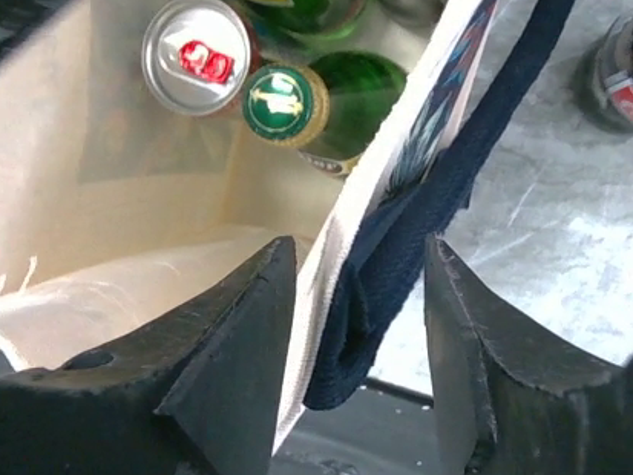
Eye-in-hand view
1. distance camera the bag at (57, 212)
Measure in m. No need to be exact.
0.25 meters
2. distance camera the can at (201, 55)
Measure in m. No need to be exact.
0.26 meters
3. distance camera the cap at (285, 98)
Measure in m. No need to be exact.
0.20 meters
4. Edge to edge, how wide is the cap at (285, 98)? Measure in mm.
28 millimeters
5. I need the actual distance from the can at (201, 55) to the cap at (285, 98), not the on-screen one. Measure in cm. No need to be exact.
8 centimeters
